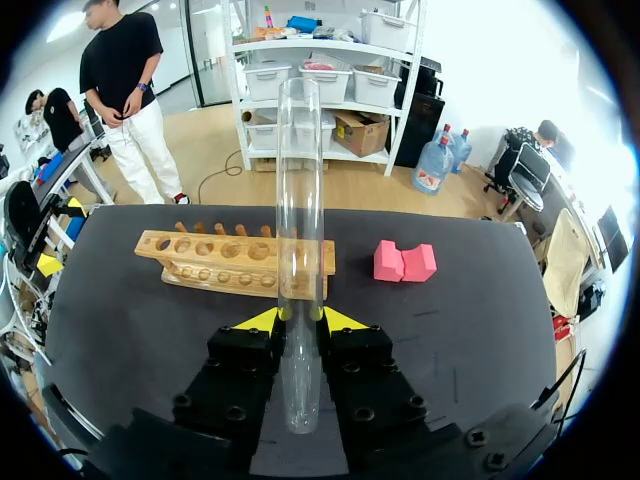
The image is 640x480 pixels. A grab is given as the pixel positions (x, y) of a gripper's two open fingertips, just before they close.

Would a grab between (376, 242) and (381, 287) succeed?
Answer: Yes

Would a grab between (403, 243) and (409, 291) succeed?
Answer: Yes

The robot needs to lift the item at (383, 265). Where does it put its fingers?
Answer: [[399, 247], [403, 286]]

